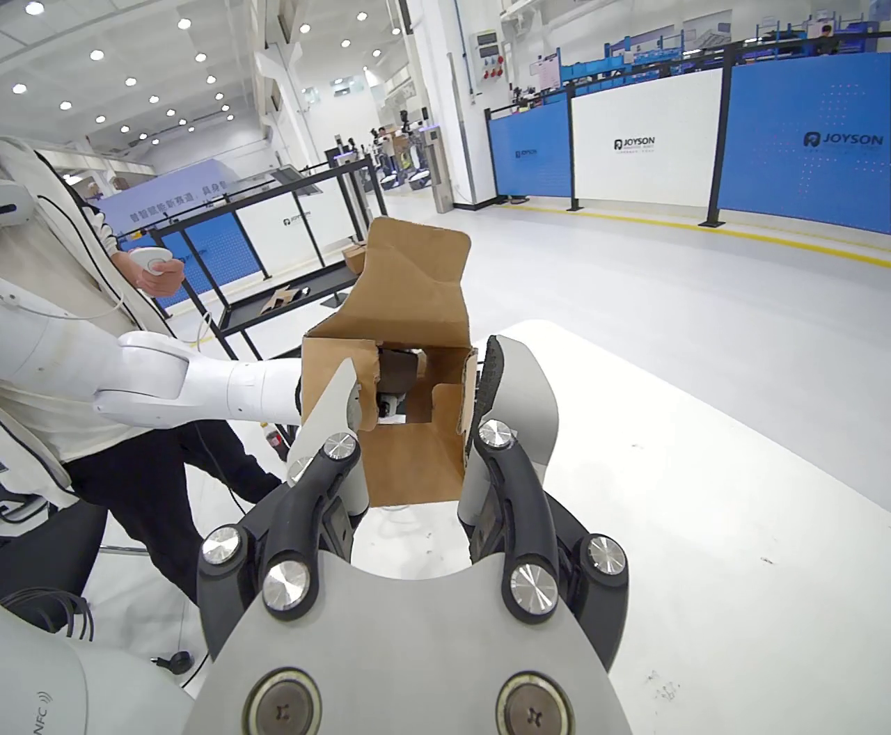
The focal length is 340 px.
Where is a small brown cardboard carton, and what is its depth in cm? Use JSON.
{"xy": [406, 302], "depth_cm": 15.5}
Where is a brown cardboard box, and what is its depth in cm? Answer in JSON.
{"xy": [353, 256], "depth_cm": 142.3}
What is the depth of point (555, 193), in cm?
352.4
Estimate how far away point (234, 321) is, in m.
1.345
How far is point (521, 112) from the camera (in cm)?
338.0
